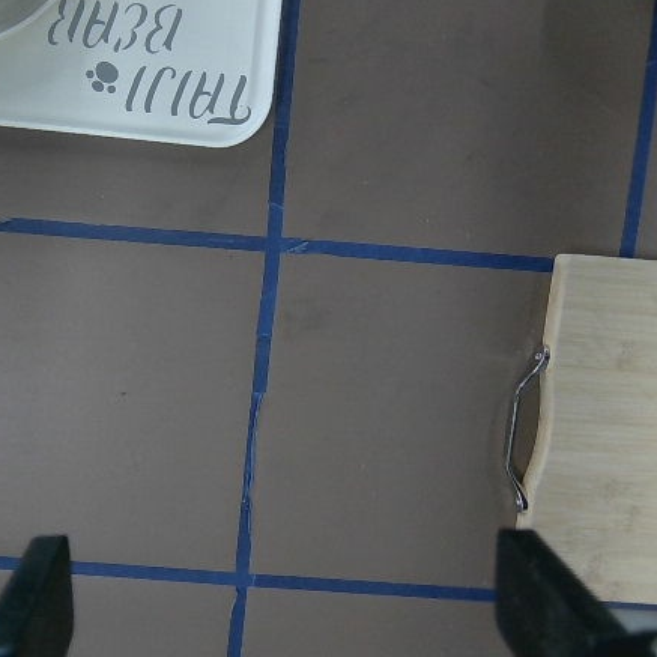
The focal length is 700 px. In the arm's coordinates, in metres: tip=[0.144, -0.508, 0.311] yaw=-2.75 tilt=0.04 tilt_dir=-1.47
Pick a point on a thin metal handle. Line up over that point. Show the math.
Thin metal handle: at (543, 355)
Going straight down, the gripper lands at: (241, 347)
Offset right in the picture ~ 0.201 m
Offset up in the picture ~ -0.009 m
Picture right, in the arm's axes = (cos(yaw), sin(yaw)) = (cos(-2.75), sin(-2.75)) = (-0.924, -0.382)
Picture up, in the arm's axes = (-sin(yaw), cos(yaw)) = (0.382, -0.924)
Move = offset right * picture right + offset up * picture up = 0.201 * (-0.924, -0.382) + (-0.009) * (0.382, -0.924) = (-0.189, -0.068) m
Target = tip + move = (0.144, -0.508) + (-0.189, -0.068) = (-0.045, -0.576) m
Length of the move = sqrt((-0.189)**2 + (-0.068)**2) = 0.201 m
Lined up to begin with (within 0.02 m)? 0.201 >= 0.02, so no
